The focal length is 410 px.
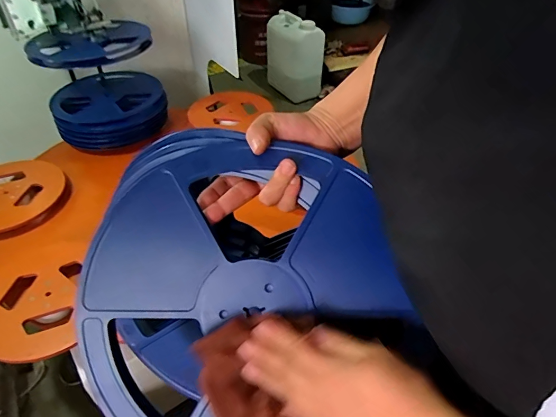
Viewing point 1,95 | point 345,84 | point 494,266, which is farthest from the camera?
point 1,95

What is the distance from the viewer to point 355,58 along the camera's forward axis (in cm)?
223.1

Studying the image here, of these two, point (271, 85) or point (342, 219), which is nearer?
point (342, 219)

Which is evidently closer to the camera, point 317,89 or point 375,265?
point 375,265

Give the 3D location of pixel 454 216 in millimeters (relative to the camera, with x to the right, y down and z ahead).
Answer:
(106, 5, 245)

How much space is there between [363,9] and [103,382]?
8.485 ft

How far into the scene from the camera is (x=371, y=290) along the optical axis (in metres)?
0.37

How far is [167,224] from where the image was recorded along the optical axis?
391 mm

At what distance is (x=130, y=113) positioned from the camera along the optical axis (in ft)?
3.73

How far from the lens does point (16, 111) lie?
1262 millimetres

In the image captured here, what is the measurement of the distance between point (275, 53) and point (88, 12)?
45.14 inches

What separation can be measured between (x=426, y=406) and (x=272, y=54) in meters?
2.01

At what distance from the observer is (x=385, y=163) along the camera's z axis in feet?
0.95

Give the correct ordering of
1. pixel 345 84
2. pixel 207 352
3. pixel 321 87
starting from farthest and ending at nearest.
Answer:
pixel 321 87 > pixel 345 84 > pixel 207 352

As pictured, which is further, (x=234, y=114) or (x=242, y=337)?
(x=234, y=114)

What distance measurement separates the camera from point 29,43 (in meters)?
1.01

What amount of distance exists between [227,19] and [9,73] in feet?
2.12

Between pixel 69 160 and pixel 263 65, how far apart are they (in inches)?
62.84

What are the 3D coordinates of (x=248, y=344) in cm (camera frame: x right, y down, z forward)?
(-2.6, 12.1, 36.4)

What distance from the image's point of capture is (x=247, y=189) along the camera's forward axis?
409mm

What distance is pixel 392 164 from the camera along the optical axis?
28.5 centimetres

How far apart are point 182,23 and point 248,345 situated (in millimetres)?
1249

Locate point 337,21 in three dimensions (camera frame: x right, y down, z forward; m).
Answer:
(0.364, -1.136, 2.500)
